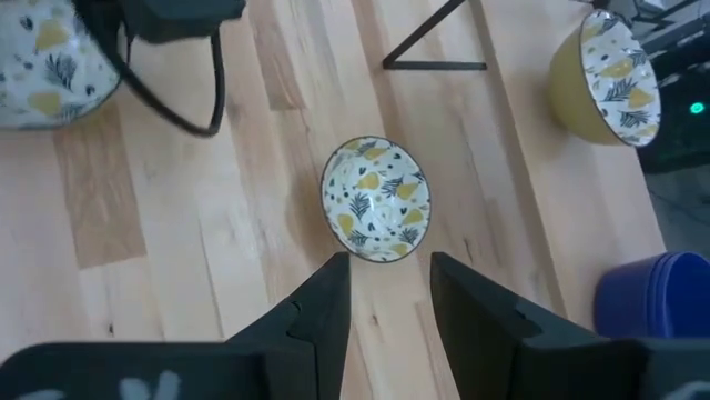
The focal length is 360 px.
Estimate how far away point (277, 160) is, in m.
0.359
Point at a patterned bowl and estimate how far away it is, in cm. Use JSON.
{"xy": [375, 199], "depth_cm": 38.9}
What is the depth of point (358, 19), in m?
0.440
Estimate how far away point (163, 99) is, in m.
0.320
